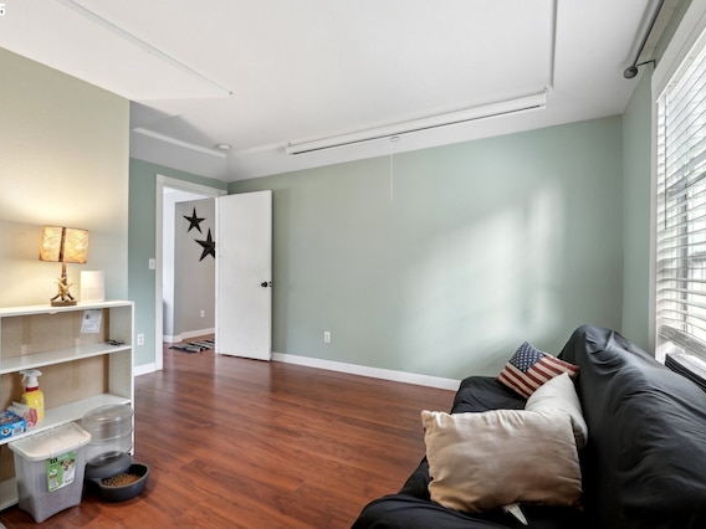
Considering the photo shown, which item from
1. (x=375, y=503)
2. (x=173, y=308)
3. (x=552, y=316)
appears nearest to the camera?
(x=375, y=503)

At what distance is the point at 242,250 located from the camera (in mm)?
4538

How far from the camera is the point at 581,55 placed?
6.96 feet

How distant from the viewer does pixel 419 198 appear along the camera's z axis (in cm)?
357

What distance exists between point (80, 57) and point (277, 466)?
267cm

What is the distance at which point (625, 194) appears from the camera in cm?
272

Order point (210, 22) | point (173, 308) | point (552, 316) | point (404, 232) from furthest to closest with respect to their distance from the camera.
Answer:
1. point (173, 308)
2. point (404, 232)
3. point (552, 316)
4. point (210, 22)

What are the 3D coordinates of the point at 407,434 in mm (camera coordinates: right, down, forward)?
(381, 1202, 2529)

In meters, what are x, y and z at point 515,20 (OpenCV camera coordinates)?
(0.86, -1.29, 1.90)

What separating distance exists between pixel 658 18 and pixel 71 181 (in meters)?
3.37

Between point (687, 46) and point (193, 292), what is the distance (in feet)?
20.4

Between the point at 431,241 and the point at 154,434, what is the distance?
2.79m

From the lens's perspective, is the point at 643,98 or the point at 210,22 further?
the point at 643,98

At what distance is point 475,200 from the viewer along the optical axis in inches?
131

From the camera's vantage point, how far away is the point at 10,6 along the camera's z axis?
1.67 m

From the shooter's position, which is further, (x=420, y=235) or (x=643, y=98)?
(x=420, y=235)

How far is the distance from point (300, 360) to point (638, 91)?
3.90 m

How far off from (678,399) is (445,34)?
1.98 metres

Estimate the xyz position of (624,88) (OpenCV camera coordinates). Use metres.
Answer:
(1.85, -1.20, 2.46)

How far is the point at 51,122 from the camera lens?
2123 millimetres

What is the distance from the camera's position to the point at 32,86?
2045mm

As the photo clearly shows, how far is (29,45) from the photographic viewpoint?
1926 mm

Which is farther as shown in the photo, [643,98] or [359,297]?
[359,297]
